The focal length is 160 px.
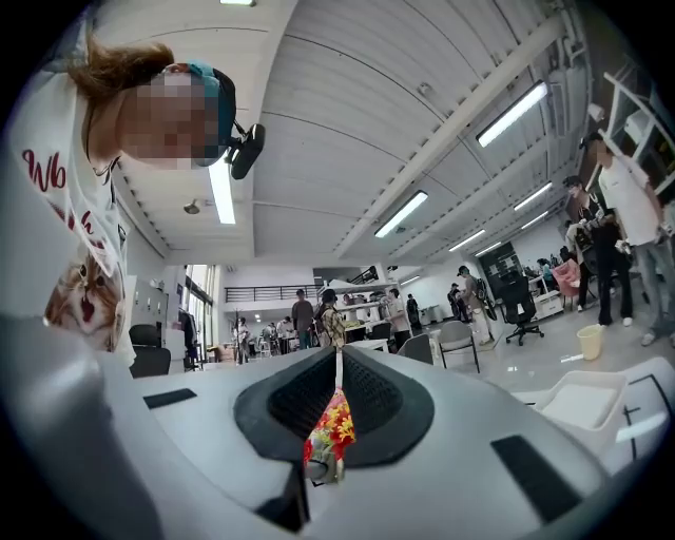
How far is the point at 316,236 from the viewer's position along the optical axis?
3.357 metres

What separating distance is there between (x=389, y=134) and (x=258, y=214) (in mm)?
2228

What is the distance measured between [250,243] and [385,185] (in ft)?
8.324

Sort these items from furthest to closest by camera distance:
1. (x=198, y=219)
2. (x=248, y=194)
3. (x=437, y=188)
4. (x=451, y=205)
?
(x=451, y=205) > (x=437, y=188) > (x=198, y=219) > (x=248, y=194)

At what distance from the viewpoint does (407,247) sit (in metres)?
4.362

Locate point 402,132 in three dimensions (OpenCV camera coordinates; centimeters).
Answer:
(74.7, -163.6, 149.5)

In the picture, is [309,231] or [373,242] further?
[373,242]

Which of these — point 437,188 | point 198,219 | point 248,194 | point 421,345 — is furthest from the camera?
point 437,188

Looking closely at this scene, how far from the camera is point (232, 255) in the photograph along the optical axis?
3.081m

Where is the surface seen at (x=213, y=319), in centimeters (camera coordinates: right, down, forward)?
(-483.6, 194.6, 497.5)

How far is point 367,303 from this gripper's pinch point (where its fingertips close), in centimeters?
350.5

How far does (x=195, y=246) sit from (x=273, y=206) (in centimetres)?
208.5

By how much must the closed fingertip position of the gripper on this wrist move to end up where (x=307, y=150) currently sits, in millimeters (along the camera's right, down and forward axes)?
(-376, -1431, 1481)

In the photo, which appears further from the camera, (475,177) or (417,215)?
(417,215)

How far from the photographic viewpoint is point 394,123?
4.575 ft

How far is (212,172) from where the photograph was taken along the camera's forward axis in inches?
45.47

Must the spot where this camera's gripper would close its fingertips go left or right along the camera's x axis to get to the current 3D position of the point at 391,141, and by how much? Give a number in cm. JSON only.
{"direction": "right", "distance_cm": 64.5}

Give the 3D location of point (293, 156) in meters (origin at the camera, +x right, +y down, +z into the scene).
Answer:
(-0.552, -1.325, 1.621)

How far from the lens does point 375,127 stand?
1.423m

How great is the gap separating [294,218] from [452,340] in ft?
10.144

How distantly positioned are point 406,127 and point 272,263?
352.1 centimetres

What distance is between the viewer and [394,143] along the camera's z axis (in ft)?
5.407

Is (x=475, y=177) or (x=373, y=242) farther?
(x=373, y=242)

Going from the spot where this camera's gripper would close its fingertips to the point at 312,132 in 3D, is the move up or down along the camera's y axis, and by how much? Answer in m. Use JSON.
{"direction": "up", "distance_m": 1.517}

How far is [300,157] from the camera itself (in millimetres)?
1657

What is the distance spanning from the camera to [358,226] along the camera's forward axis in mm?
3144

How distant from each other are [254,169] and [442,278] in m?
5.622
